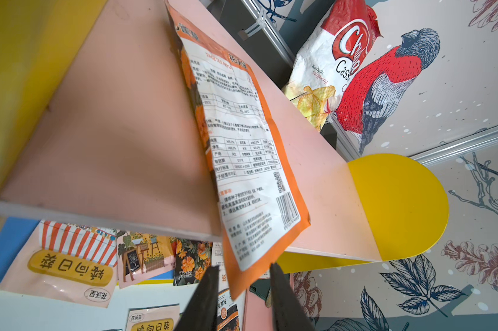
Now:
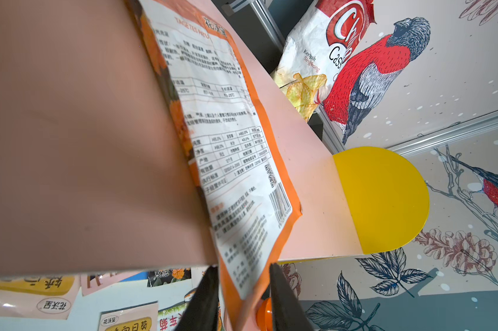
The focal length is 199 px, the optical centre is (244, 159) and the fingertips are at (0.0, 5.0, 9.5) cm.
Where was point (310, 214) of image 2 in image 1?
[320, 217]
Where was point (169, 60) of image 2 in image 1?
[198, 81]
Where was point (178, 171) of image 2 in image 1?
[197, 158]
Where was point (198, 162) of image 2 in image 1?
[213, 154]
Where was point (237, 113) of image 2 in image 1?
[251, 126]
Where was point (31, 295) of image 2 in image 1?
[80, 284]
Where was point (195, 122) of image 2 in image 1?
[213, 125]
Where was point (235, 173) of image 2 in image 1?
[244, 171]
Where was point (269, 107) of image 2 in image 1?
[281, 123]
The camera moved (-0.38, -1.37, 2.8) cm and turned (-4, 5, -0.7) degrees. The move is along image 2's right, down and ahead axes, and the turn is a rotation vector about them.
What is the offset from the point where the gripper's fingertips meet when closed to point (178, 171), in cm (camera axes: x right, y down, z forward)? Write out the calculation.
Same point in image 1: (197, 158)
Lens distortion: small
With the camera's turn undone = (197, 158) rotated by (4, -5, 0.7) degrees = (178, 143)
Disparity in y = 143 - 171 = -28 px
Pixels from centre = 143 - 159 = -16 px
Depth = (focal length * move down - pixels from centre * move ahead) / disparity = (199 * (-1.37) - (-16) * 2.8) / (-28) = (-272.63 - (-44.8)) / (-28) = -227.83 / (-28) = 8.1 cm
Right of the camera = (x - centre x) * depth / focal length = (178 - 244) * 8.1 / 199 = -2.7 cm
Down from the camera = (y - centre y) * depth / focal length = (171 - 159) * 8.1 / 199 = 0.5 cm
Offset = (right, down, depth) - fingertips = (-2.7, 0.5, 8.1) - (0.0, 5.0, 9.5) = (-2.7, -4.5, -1.4) cm
Between the fingers? no
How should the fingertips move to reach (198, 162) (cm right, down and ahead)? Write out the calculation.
Same point in image 1: (213, 154)
Lens distortion: small
With the camera's turn undone = (213, 154) rotated by (4, -5, 0.7) degrees = (195, 139)
Disparity in y = 139 - 162 = -23 px
Pixels from centre = 139 - 159 = -20 px
Depth = (focal length * move down - pixels from centre * move ahead) / disparity = (199 * (-1.37) - (-20) * 2.8) / (-23) = (-272.63 - (-56)) / (-23) = -216.63 / (-23) = 9.4 cm
Right of the camera = (x - centre x) * depth / focal length = (198 - 244) * 9.4 / 199 = -2.2 cm
Down from the camera = (y - centre y) * depth / focal length = (162 - 159) * 9.4 / 199 = 0.1 cm
Offset = (right, down, depth) - fingertips = (-2.2, 0.1, 9.4) - (0.0, 5.0, 9.5) = (-2.2, -4.9, -0.1) cm
Between the fingers? no
